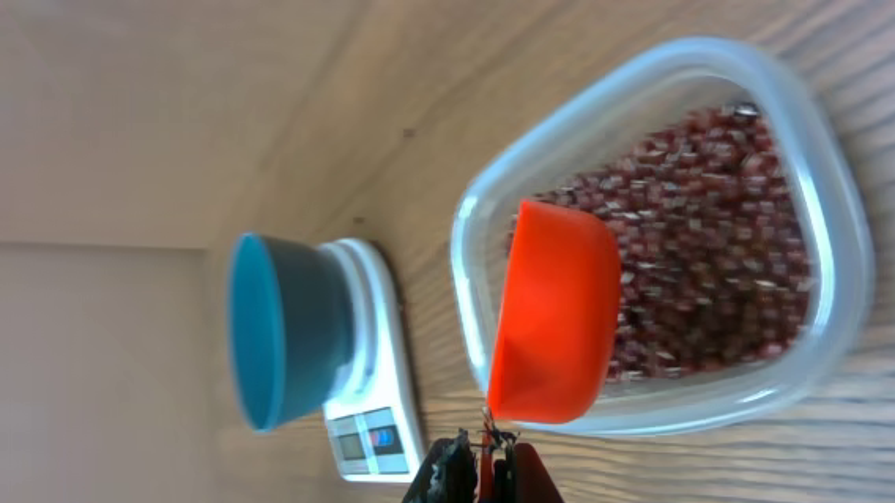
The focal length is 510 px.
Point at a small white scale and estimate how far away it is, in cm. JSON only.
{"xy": [369, 412], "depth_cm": 44.2}
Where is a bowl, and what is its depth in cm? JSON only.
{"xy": [690, 73], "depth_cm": 15.6}
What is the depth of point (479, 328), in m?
0.236
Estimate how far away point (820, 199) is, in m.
0.126
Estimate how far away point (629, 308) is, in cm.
21.4
